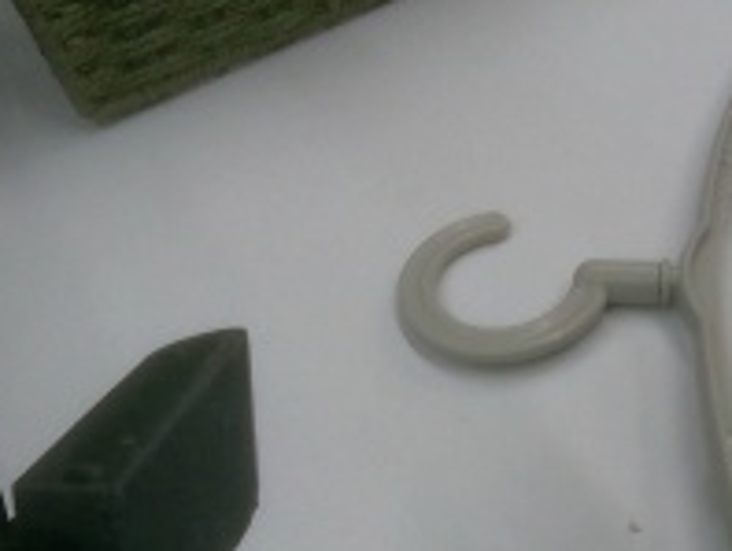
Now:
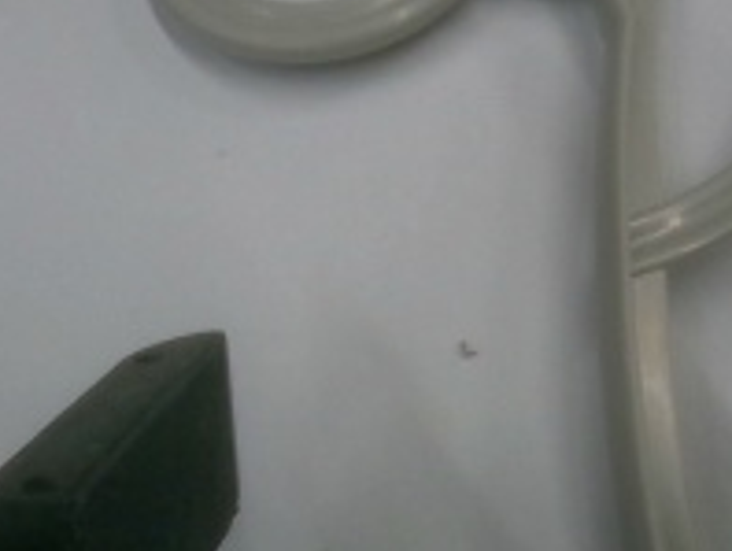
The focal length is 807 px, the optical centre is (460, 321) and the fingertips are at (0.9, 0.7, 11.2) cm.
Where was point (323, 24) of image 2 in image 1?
[512, 340]
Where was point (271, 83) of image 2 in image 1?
[482, 377]
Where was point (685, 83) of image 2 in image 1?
out of view
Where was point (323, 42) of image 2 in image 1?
[513, 350]
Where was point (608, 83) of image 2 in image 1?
[698, 356]
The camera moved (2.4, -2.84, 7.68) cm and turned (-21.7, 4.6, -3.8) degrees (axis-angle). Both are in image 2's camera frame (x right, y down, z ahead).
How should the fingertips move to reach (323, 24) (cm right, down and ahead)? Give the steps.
In image 1: (512, 340)
Lens distortion: small
With the camera's turn undone = (512, 340) rotated by (21.7, -4.6, 3.8) degrees = (457, 24)
Shift in x = 457 - 323 = 134 px
Pixels from centre = 457 - 460 = -3 px
Depth = (focal length · move right - pixels from centre · move ahead) / shift = (807 · 2.4 - (-3) · 7.68) / 134 = (1936.8 - (-23.04)) / 134 = 1959.84 / 134 = 14.6 cm
Right of the camera = (x - centre x) · depth / focal length = (323 - 460) · 14.6 / 807 = -2.5 cm
Down from the camera = (y - centre y) · depth / focal length = (24 - 321) · 14.6 / 807 = -5.4 cm
From the fingertips = (right, down, depth) - fingertips = (-2.5, -5.4, 14.6) - (0.9, 0.7, 11.2) = (-3.4, -6.1, 3.4) cm
Is that point where the fingertips would close? no
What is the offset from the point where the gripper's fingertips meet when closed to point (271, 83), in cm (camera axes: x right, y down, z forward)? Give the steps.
In image 1: (482, 377)
Lens distortion: small
With the camera's turn undone = (482, 377) rotated by (21.7, -4.6, 3.8) degrees = (423, 62)
Shift in x = 423 - 271 = 152 px
Pixels from centre = 423 - 460 = -37 px
Depth = (focal length · move right - pixels from centre · move ahead) / shift = (807 · 2.4 - (-37) · 7.68) / 152 = (1936.8 - (-284.16)) / 152 = 2220.96 / 152 = 14.6 cm
Right of the camera = (x - centre x) · depth / focal length = (271 - 460) · 14.6 / 807 = -3.4 cm
Down from the camera = (y - centre y) · depth / focal length = (83 - 321) · 14.6 / 807 = -4.3 cm
From the fingertips = (right, down, depth) - fingertips = (-3.4, -4.3, 14.6) - (0.9, 0.7, 11.2) = (-4.3, -5.0, 3.4) cm
Is that point where the fingertips would close? no
